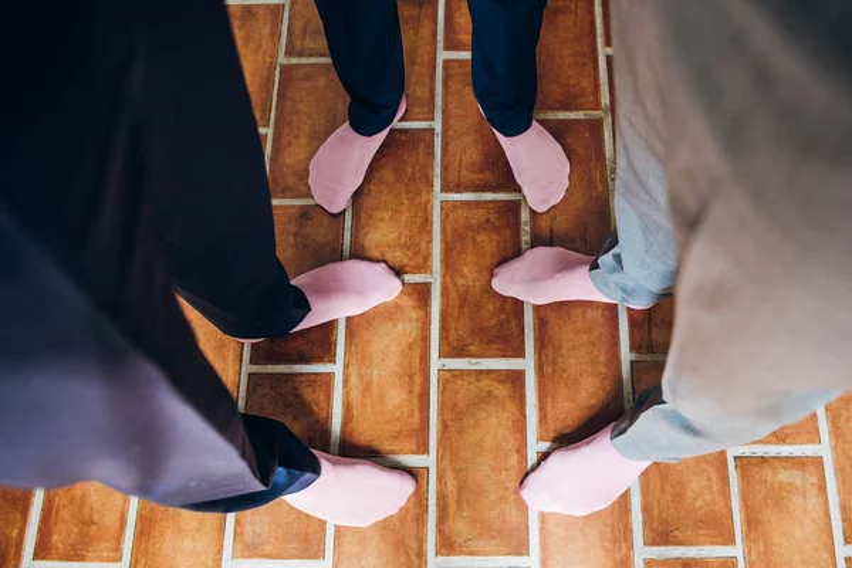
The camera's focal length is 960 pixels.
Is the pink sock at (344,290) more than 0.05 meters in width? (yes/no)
yes
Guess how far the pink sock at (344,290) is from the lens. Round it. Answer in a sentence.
The depth of the pink sock at (344,290) is 1.42 meters.
